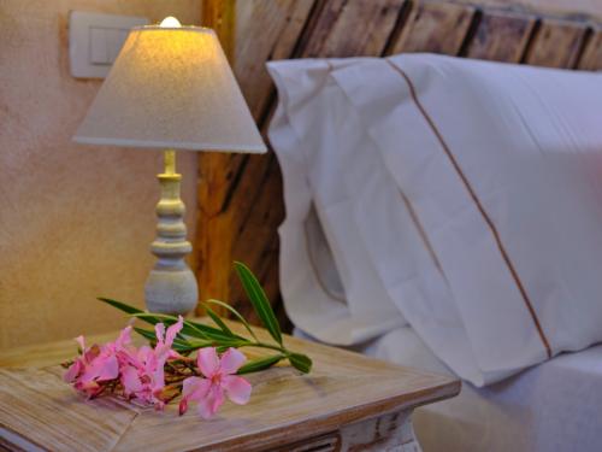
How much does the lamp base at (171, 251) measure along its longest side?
0.23 metres.
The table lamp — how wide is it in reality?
0.24 metres.
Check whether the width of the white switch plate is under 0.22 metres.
Yes.
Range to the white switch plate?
2.35 metres.
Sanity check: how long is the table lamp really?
0.39 metres.
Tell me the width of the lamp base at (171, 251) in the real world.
0.06 metres.
